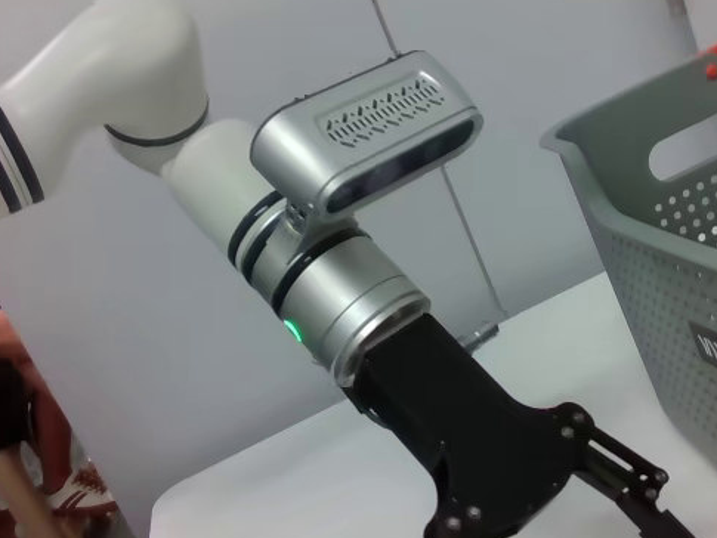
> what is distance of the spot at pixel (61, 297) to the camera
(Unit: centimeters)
Approximately 79.2 centimeters.
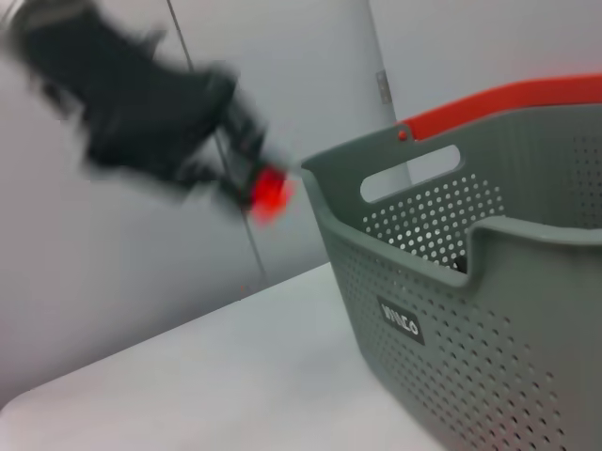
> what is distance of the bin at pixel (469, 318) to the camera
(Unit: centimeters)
Approximately 28.5 centimeters.
